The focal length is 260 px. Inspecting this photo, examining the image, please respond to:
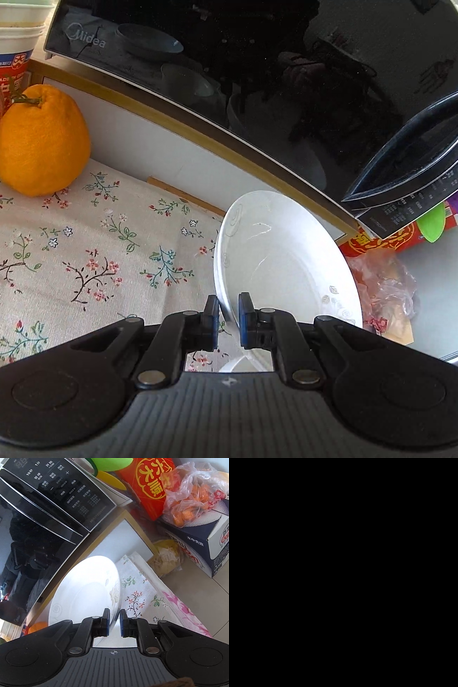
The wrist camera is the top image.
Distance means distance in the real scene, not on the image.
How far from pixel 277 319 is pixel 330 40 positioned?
19.5cm

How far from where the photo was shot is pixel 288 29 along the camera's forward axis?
0.147 m

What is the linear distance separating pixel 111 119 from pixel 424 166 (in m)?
0.308

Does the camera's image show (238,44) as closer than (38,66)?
Yes

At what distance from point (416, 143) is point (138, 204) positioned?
29.9cm

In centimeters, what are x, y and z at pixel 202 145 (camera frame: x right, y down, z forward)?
(-2.8, -9.0, 27.3)

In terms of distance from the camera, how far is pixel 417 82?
16.3 centimetres

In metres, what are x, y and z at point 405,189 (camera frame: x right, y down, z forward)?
(0.167, -0.039, 0.207)

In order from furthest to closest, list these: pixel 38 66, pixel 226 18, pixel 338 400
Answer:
pixel 38 66, pixel 226 18, pixel 338 400

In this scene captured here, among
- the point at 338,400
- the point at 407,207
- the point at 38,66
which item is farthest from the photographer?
the point at 407,207

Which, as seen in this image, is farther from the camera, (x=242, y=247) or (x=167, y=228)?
(x=167, y=228)

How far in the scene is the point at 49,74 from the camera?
0.629 ft

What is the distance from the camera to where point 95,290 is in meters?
0.196

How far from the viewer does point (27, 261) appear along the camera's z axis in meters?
0.169

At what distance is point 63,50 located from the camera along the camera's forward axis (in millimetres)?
140

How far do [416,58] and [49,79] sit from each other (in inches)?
14.04

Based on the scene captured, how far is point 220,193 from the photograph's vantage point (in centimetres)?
31.7

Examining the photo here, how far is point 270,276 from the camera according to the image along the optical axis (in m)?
0.194

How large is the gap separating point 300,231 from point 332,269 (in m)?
0.046

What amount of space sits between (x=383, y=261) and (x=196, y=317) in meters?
0.562

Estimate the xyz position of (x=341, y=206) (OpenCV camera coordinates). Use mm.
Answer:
(124, -26, 271)

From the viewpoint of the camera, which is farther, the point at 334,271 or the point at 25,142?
the point at 334,271

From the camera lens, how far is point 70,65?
7.82 inches
